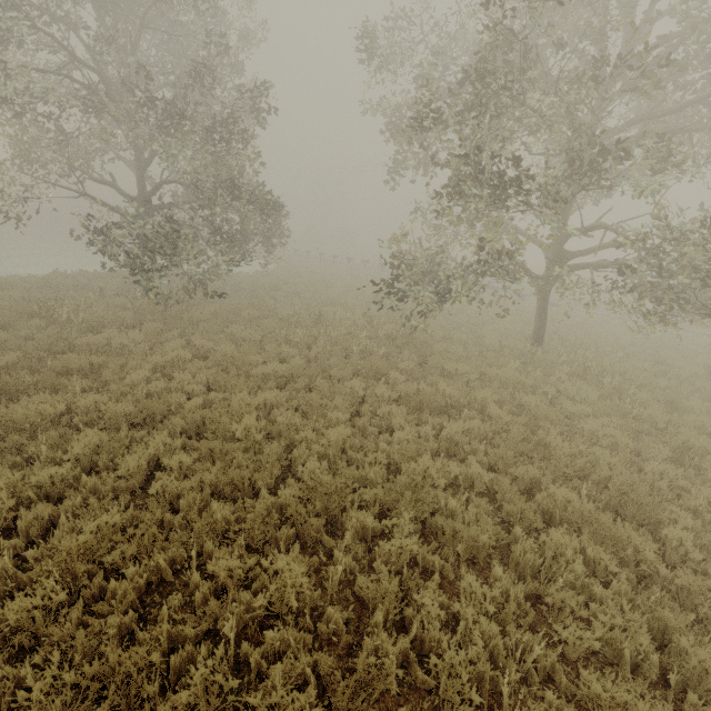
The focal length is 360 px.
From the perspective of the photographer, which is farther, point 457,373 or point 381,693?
point 457,373

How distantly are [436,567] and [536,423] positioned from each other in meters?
4.66

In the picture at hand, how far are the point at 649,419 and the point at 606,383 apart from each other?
6.31ft

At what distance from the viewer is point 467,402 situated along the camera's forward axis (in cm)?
873

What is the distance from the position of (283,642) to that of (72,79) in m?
15.4

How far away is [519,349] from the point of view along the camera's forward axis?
12.8 m

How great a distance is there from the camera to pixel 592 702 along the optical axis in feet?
10.9

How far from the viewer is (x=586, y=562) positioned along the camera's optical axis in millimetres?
4668

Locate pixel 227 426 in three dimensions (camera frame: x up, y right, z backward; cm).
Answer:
(-125, -227, -629)

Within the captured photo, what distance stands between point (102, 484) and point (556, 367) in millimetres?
11700

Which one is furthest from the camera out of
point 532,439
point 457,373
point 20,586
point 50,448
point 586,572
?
point 457,373

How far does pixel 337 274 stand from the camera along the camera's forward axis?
2781cm

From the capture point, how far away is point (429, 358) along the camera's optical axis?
436 inches

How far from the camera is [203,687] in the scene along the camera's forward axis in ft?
9.85

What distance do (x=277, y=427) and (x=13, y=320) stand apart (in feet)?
34.5

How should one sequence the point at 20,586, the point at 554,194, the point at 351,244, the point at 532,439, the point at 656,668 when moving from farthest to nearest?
the point at 351,244
the point at 532,439
the point at 554,194
the point at 20,586
the point at 656,668

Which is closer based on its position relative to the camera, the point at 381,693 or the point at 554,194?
the point at 381,693

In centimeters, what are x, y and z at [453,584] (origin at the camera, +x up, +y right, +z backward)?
(-283, 121, -438)

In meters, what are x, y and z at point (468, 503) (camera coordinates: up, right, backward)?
(-2.39, 1.82, -5.73)

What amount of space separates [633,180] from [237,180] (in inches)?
417

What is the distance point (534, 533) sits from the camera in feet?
16.2

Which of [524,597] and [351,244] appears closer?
[524,597]

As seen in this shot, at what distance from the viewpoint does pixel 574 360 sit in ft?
38.9
